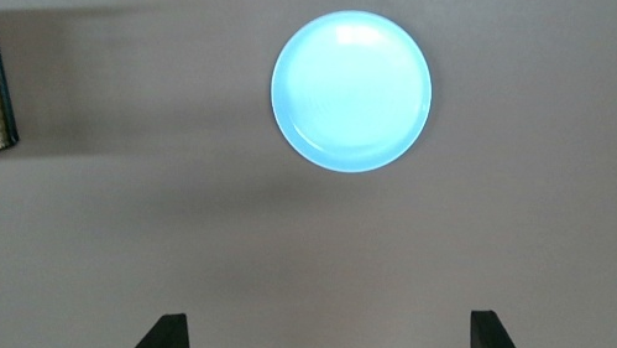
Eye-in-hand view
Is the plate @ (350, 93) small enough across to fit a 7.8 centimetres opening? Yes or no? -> No.
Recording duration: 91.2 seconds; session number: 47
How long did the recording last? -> The recording lasted 91.2 seconds.
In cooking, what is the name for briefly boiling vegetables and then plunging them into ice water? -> Blanching
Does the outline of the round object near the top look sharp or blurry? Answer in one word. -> Sharp
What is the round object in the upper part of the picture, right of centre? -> A light blue plate
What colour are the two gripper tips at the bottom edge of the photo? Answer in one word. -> Black
